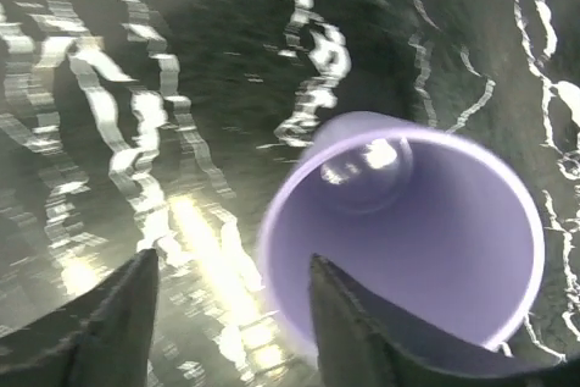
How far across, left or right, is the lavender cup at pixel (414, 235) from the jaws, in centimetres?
8.8 centimetres to the right
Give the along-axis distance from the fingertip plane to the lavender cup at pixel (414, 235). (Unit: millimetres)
~55 millimetres
